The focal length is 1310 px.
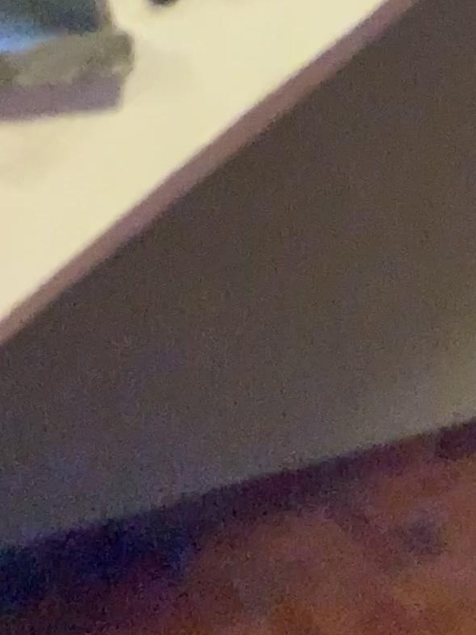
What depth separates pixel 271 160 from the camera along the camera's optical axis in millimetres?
3442

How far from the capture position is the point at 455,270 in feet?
12.0

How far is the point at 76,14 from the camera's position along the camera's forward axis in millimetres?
2277

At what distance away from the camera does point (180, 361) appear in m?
3.51

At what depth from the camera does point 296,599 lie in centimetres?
317

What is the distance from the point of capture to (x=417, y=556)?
3278mm

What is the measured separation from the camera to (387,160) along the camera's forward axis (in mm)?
3532

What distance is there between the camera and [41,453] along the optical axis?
3.48 metres

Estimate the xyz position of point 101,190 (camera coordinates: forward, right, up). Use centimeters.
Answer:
(159, -16, 15)

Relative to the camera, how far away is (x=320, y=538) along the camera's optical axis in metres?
3.44

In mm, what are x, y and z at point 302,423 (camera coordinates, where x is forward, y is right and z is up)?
(3664, 179, -288)
